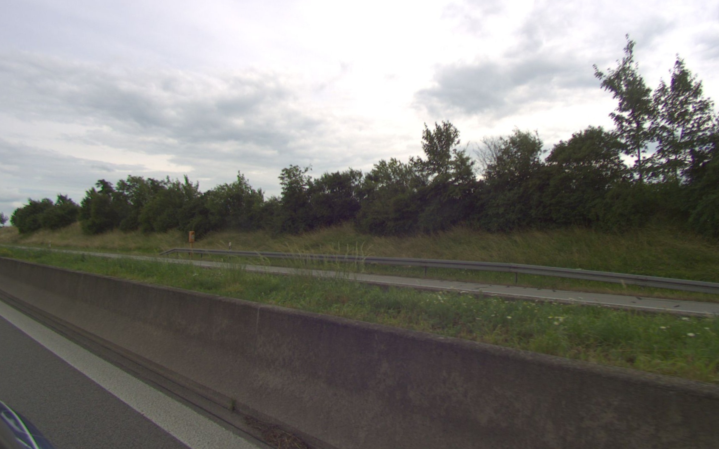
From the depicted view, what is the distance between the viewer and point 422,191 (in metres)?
25.9

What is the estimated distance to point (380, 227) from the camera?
28.1 metres

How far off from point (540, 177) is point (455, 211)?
16.8 ft

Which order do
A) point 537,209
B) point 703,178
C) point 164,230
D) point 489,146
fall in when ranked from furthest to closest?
point 164,230, point 489,146, point 537,209, point 703,178

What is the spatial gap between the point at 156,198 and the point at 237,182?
102 feet

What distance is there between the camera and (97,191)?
215 ft

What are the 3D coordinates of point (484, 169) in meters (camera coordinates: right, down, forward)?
(7.52, -3.26, 25.45)

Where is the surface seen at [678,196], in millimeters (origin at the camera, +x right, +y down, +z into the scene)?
(13331, -1133, 17566)

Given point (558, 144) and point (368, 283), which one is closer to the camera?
point (368, 283)

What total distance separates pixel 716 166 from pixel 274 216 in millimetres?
29578

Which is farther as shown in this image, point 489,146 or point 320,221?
point 320,221

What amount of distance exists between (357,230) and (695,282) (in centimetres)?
1972

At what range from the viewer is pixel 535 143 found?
22045 mm

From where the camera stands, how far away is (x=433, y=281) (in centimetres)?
1723

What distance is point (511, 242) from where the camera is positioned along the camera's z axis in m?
21.2

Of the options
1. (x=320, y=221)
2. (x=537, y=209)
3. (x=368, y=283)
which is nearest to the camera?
(x=368, y=283)

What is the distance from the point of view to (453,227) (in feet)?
83.2

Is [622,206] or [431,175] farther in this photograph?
[431,175]

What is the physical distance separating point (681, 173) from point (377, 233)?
53.0 ft

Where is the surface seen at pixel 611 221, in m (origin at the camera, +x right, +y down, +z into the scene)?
(11.24, -0.11, 18.74)

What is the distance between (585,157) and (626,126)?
7.61 ft

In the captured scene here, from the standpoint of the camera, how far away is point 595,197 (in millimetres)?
19305

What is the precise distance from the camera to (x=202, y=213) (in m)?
44.1
